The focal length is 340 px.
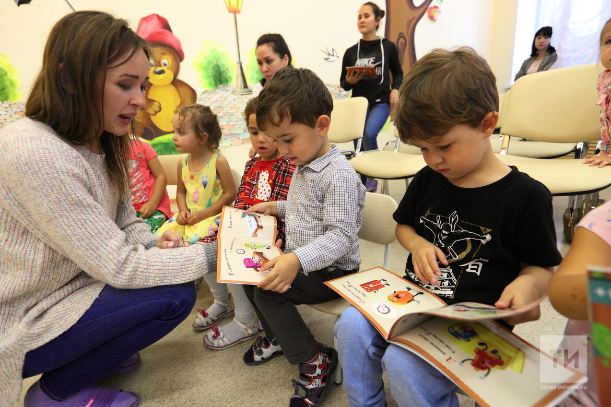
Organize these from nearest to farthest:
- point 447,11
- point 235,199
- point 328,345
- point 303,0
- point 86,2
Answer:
point 328,345
point 235,199
point 86,2
point 303,0
point 447,11

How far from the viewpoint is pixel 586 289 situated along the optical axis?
1.34 feet

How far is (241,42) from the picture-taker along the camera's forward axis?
2.89m

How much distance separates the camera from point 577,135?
5.32 feet

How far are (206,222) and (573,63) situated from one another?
444cm

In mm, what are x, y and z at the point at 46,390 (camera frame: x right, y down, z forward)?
(-721, 520, 947)

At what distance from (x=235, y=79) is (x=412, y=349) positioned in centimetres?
281

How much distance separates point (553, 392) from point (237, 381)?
0.96 metres

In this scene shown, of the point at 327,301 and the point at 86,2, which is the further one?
the point at 86,2

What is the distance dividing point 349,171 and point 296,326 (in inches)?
19.0

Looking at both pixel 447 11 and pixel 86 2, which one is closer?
pixel 86 2

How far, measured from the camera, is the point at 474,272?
2.52ft

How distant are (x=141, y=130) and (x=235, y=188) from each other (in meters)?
1.58

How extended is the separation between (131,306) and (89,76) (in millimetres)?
596

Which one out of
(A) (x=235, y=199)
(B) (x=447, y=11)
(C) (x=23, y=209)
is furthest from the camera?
(B) (x=447, y=11)

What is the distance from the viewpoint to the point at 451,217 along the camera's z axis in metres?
0.80

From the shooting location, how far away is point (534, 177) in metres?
1.35

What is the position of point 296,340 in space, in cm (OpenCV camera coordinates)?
(-3, 41, 101)

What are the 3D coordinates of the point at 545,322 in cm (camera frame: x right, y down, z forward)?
(91, 45, 128)

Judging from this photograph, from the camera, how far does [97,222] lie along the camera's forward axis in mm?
853

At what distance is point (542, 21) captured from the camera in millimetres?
4074

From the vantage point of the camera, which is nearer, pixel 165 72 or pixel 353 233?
pixel 353 233

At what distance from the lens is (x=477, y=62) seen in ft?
2.36
